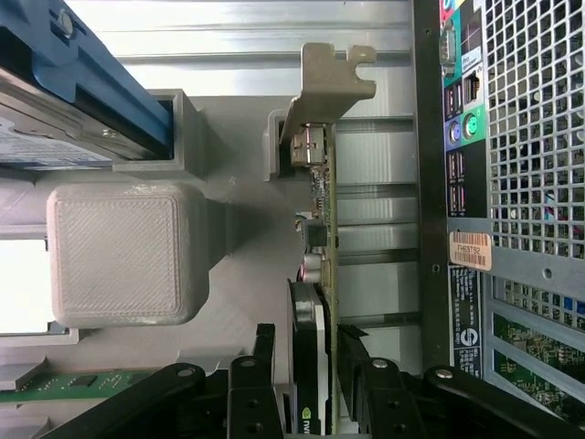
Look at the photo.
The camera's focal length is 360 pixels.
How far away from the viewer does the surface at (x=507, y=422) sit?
Depth: 7.9 cm.
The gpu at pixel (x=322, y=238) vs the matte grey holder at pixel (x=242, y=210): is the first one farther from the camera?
No
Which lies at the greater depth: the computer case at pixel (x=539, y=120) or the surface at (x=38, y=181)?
The more distant is the surface at (x=38, y=181).
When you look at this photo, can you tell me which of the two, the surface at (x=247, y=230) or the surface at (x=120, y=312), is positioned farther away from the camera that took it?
The more distant is the surface at (x=247, y=230).
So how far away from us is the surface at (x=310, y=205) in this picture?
Roughly 21.2 cm from the viewpoint.
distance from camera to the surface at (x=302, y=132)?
Around 13.5 cm.
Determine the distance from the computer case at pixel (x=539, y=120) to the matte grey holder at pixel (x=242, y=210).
approx 14.7 cm
